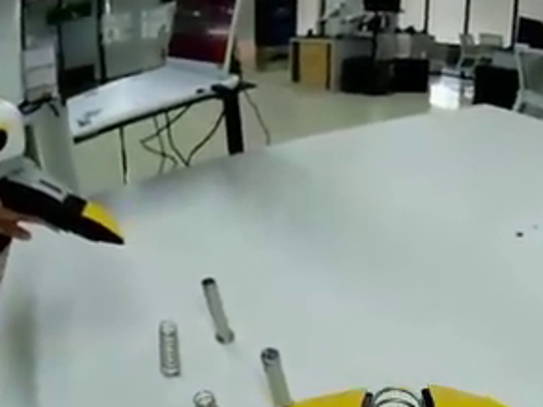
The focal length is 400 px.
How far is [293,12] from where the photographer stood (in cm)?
584.9

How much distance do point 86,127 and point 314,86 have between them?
17.295 ft

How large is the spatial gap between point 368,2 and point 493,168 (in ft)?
16.023

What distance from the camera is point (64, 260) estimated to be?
18.12 inches

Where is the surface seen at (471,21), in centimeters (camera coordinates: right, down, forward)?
(291.0, -291.3, 512.9)

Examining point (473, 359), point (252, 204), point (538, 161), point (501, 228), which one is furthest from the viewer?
point (538, 161)

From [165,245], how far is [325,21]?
19.140 ft

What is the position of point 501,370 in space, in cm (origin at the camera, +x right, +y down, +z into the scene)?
(16.1, 12.5, 23.5)

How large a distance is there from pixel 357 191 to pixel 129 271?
321 mm

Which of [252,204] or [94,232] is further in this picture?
[252,204]

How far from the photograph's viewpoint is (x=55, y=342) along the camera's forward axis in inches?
12.83

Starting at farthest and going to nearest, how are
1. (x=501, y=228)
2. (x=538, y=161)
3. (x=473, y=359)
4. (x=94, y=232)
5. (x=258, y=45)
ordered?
1. (x=258, y=45)
2. (x=538, y=161)
3. (x=501, y=228)
4. (x=94, y=232)
5. (x=473, y=359)

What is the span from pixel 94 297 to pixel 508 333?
39.8 centimetres

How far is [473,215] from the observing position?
1.471 feet

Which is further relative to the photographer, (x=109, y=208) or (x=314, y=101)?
(x=314, y=101)

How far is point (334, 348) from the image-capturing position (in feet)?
0.953

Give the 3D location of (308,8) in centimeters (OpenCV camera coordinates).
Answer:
(43.9, -314.5, 587.6)

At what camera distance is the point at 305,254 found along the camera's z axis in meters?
0.415

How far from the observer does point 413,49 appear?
5210mm

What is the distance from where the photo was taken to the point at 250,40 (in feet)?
19.462

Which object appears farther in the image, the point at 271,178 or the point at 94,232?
the point at 271,178

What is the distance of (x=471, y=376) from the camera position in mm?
238

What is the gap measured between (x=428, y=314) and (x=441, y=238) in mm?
131
